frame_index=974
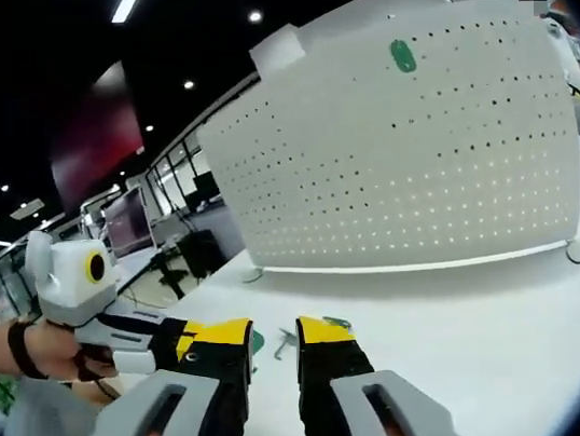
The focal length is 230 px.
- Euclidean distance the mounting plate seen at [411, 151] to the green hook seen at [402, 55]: 132 millimetres
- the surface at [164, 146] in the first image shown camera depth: 5086 millimetres
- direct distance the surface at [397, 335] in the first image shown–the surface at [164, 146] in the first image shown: 6254 millimetres
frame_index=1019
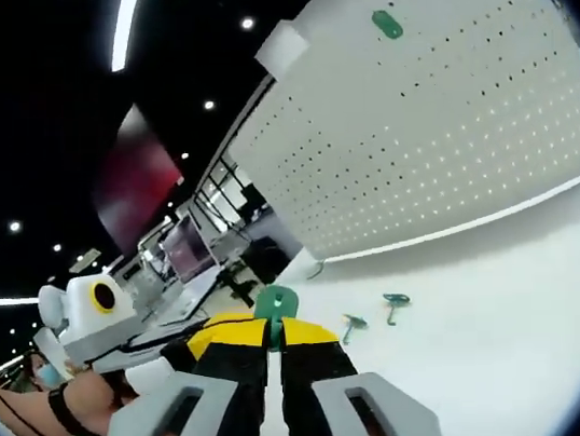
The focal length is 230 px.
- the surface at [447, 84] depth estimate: 196 millimetres
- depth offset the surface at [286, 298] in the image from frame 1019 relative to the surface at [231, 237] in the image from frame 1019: -5013 millimetres
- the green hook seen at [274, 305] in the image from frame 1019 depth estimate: 128 millimetres
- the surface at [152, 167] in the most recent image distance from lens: 633 millimetres
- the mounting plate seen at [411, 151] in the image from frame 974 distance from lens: 268 millimetres
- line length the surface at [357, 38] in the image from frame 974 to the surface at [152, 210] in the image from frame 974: 6402 millimetres
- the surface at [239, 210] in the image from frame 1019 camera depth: 3058 millimetres
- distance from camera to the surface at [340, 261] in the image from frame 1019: 523 millimetres
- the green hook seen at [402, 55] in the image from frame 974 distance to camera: 211 millimetres
